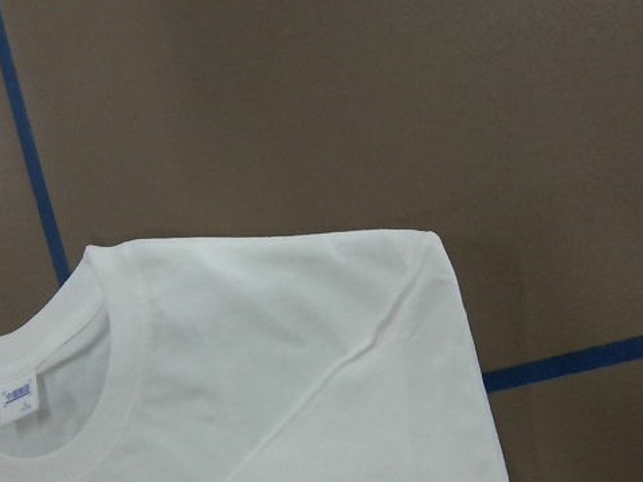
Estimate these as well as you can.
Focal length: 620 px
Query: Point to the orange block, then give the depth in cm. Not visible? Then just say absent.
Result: absent
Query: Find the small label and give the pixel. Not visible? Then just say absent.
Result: 19,396
